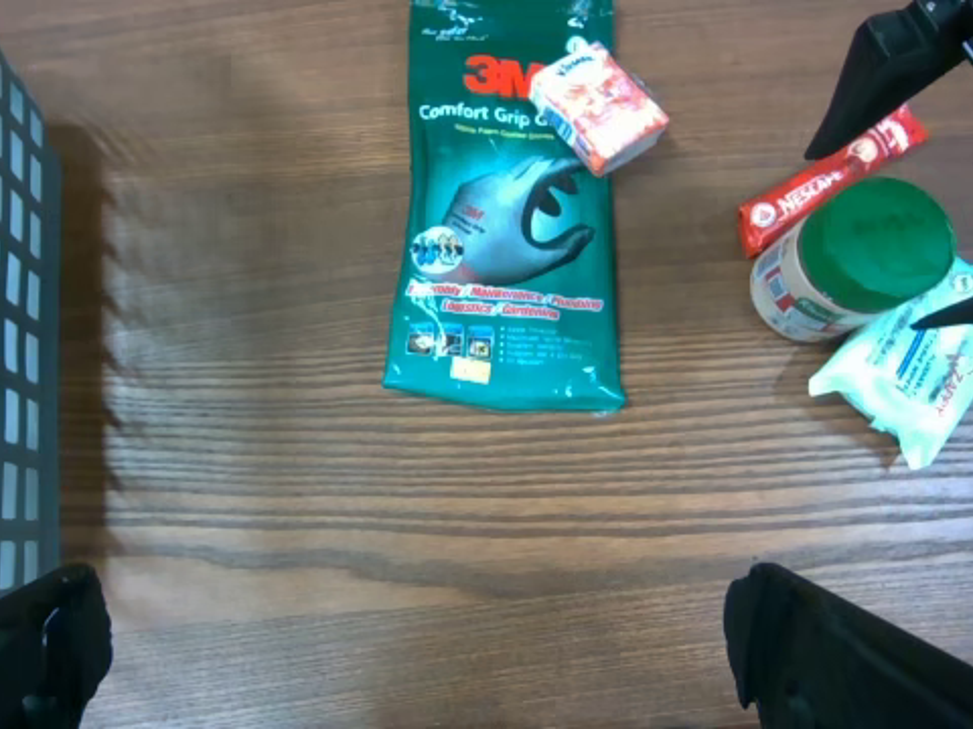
(1) For my lab report, what is the width of the jar at (864, 254)?
Solution: 61 mm
(2) The red packet at (779, 209) or the jar at (864, 254): which one is farther away from the camera?
Solution: the red packet
